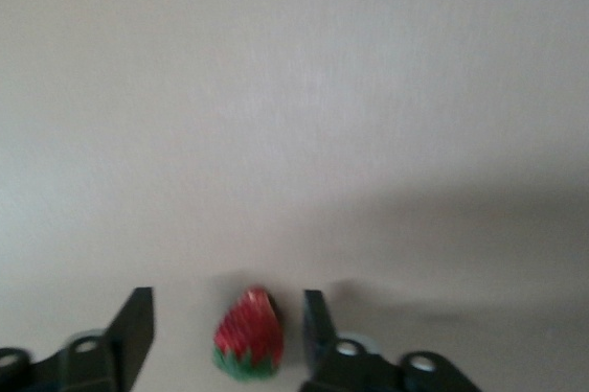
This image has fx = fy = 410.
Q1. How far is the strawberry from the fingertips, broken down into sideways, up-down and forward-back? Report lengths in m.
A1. Right by 0.007 metres, down by 0.018 metres and forward by 0.010 metres.

